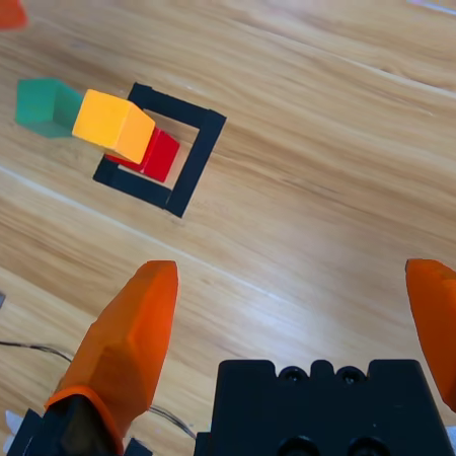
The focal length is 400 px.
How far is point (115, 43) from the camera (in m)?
0.390
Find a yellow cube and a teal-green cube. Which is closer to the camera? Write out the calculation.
Yellow cube: pixel (110, 122), depth ≈ 29.5 cm
Teal-green cube: pixel (48, 108), depth ≈ 35.1 cm
Comparison: 29.5 < 35.1
Closer to the camera: yellow cube
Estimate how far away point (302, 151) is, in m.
0.351
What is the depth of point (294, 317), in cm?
34.3
